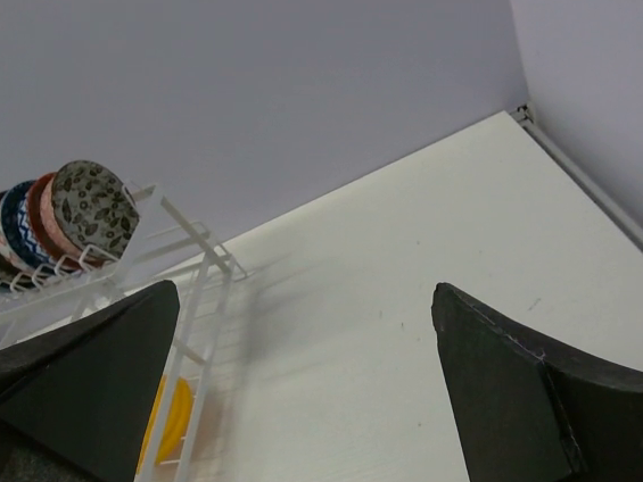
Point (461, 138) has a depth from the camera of seventy-four centimetres.
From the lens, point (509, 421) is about nine centimetres away.
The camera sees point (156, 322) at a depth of thirteen centimetres.
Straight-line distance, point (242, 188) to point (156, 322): sixty-seven centimetres.
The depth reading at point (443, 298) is fourteen centimetres.
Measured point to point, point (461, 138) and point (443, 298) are sixty-seven centimetres apart.
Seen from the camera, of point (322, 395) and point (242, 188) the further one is point (242, 188).
